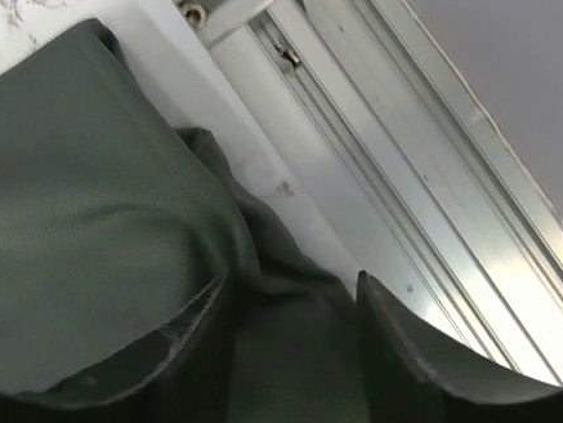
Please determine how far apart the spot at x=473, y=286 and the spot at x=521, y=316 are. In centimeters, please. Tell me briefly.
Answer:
Roughly 2.2 centimetres.
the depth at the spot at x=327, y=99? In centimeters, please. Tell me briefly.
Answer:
About 18.4 centimetres from the camera.
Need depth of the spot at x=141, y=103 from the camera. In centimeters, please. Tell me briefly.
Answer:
I'd say 14.9 centimetres.
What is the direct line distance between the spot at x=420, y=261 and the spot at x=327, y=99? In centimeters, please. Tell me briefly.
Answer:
It's about 6.7 centimetres.
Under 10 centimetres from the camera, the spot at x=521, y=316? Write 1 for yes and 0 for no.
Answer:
0
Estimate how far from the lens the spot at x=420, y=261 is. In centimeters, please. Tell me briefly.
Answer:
That's 17.7 centimetres.
